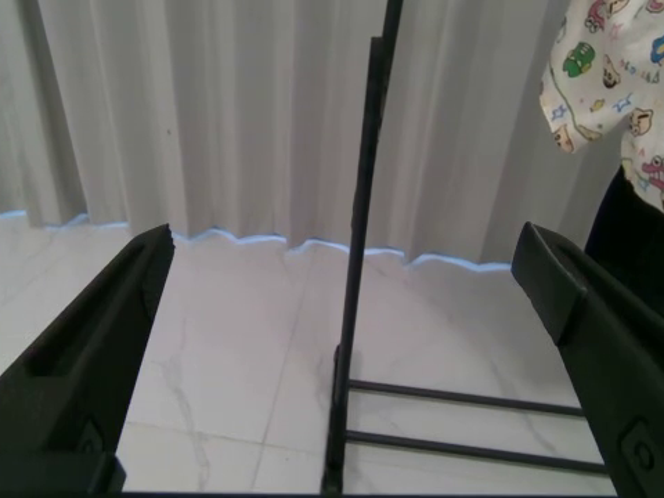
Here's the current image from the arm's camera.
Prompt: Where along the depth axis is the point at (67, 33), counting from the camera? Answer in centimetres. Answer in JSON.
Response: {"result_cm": 113.9}

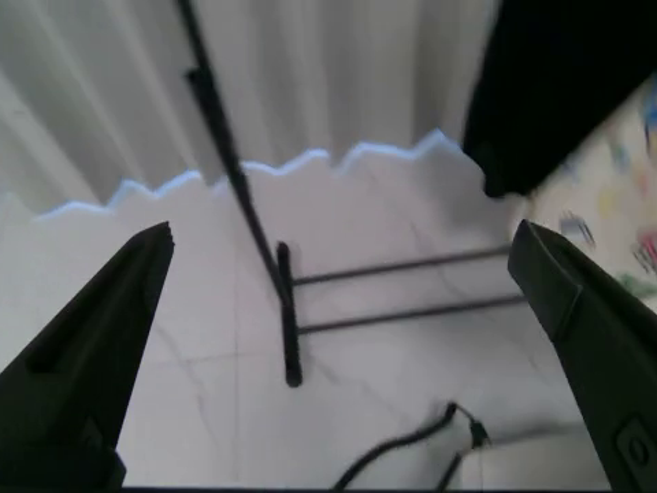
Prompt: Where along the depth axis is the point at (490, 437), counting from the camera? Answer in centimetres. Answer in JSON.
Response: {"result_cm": 100.6}

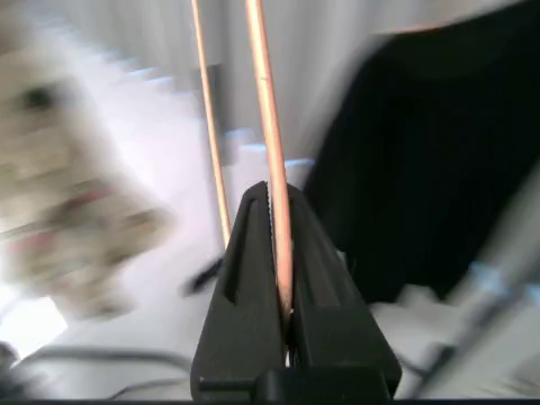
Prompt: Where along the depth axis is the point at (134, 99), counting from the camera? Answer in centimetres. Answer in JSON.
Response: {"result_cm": 200.3}

